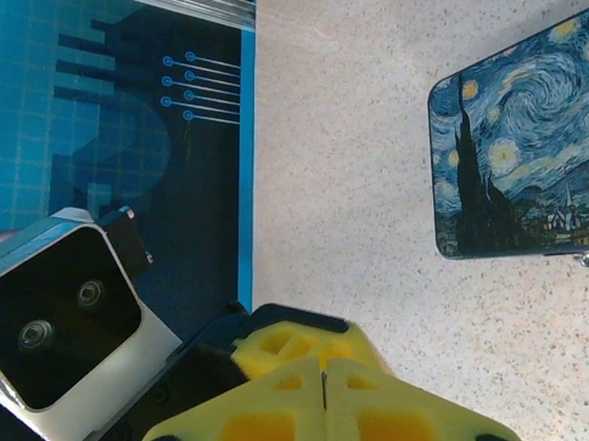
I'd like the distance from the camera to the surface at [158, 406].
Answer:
6.2in
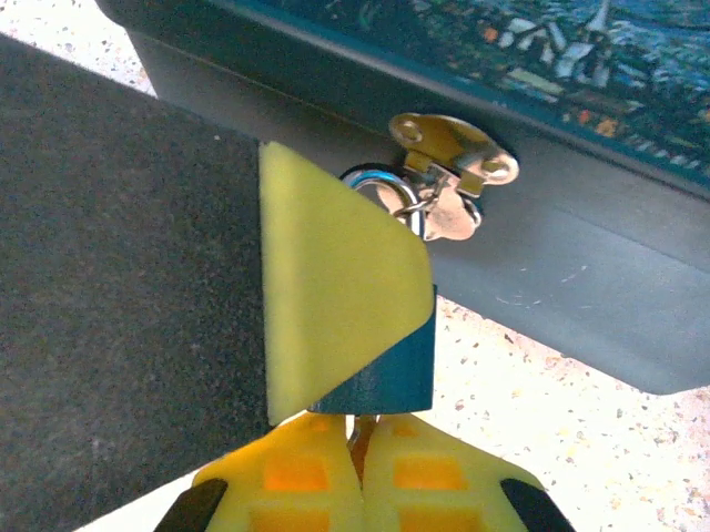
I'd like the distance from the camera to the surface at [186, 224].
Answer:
2.0in
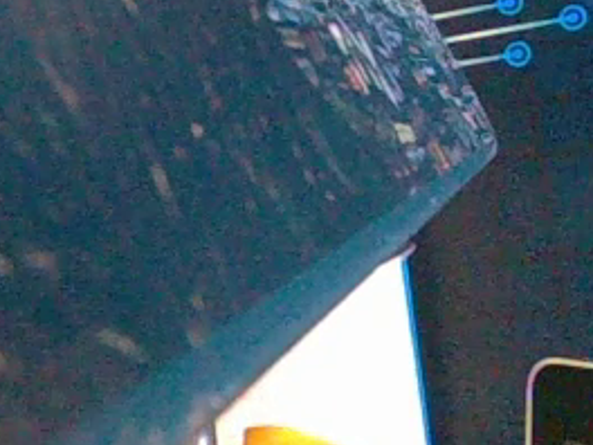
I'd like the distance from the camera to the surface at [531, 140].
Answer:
24.9in
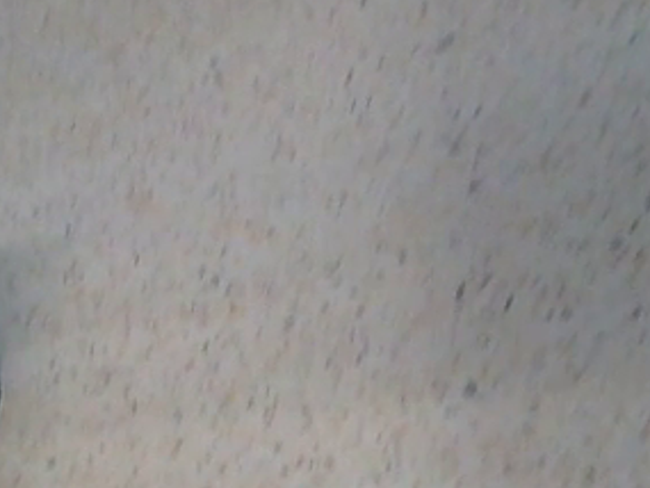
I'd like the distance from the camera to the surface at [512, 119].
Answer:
11.8in
